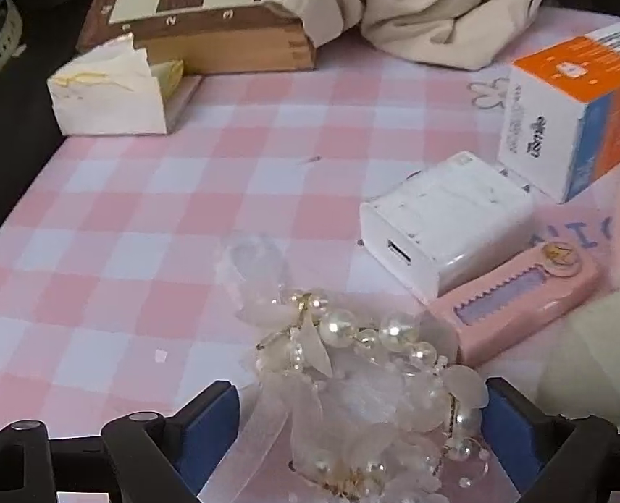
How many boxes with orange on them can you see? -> There is one box with orange on it.
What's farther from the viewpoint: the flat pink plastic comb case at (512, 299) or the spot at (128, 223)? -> the spot at (128, 223)
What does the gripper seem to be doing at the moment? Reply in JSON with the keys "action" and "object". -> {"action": "reaching for or grasping", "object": "pearl and sheer white fabric ornament"}
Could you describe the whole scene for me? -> A gripper with two dark fingers is positioned around an ornament of pearls and sheer white fabric on a pink and white checked surface. Nearby are a white charger-like block, a flat pink plastic item and an orange, white and blue box. Towards the back there is a wooden box with numbers on it, some beige cloth and a small torn white and yellow piece.
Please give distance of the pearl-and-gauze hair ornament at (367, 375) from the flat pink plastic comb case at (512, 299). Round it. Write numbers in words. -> six centimetres
